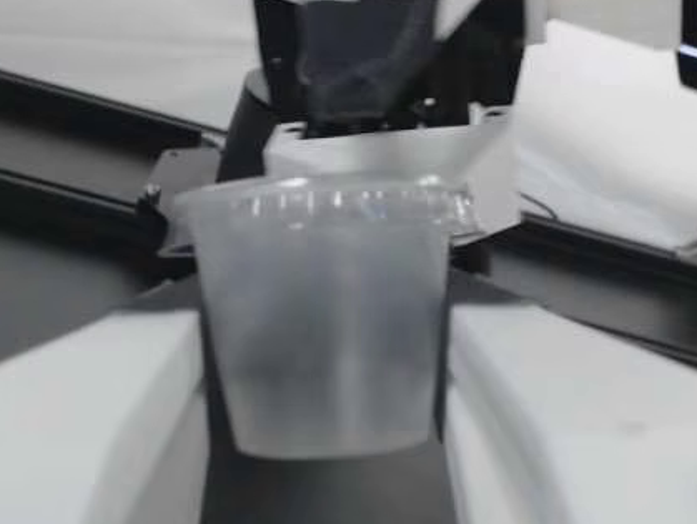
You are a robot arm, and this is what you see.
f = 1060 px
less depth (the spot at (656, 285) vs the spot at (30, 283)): spot at (30, 283)
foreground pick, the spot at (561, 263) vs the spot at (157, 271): spot at (157, 271)
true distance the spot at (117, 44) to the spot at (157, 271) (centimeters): 38.4
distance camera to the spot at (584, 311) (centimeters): 67.8
